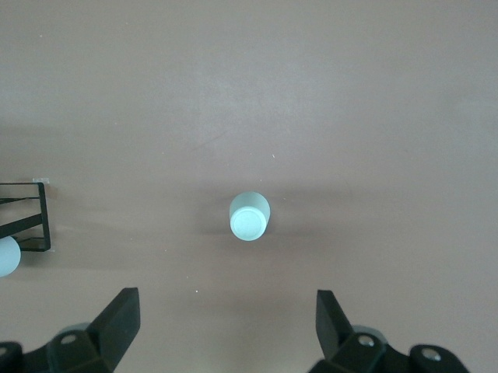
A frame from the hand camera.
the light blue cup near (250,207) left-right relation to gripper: Right.
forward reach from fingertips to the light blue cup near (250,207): 31 centimetres.
